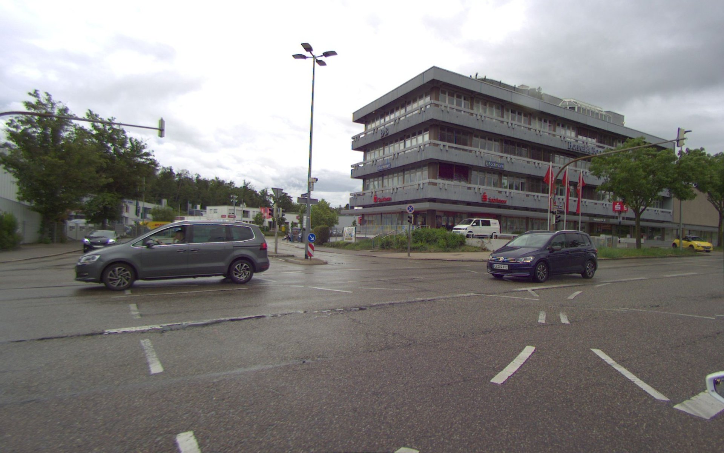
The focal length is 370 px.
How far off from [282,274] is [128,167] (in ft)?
128

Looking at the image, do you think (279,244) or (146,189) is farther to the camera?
(146,189)

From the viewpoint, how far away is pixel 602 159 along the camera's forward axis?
33.5m

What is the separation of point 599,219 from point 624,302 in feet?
181

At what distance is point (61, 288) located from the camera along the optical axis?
9.08 m

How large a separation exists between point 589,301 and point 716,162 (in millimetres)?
46082

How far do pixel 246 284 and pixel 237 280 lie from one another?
88 centimetres

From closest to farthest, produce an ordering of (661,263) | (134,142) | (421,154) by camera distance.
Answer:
(661,263), (421,154), (134,142)

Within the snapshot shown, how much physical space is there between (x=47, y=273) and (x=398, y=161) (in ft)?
113

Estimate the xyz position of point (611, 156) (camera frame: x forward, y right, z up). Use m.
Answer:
(30.97, 20.58, 5.80)

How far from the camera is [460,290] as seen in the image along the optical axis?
30.4 feet

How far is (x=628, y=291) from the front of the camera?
9.25 m

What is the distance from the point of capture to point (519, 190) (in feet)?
145

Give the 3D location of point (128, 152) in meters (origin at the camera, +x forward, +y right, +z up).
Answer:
(41.13, -26.22, 8.12)

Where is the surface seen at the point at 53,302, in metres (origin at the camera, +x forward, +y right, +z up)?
(7.26, -6.08, -1.37)

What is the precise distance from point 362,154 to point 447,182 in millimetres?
15941

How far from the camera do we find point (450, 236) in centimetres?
3044

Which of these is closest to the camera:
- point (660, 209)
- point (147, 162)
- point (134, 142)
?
point (134, 142)

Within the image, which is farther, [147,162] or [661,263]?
[147,162]

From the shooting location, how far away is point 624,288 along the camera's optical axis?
9801 millimetres

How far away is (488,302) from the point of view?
24.9 feet

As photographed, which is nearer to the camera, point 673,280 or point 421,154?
point 673,280

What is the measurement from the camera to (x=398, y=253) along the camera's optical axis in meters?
25.7
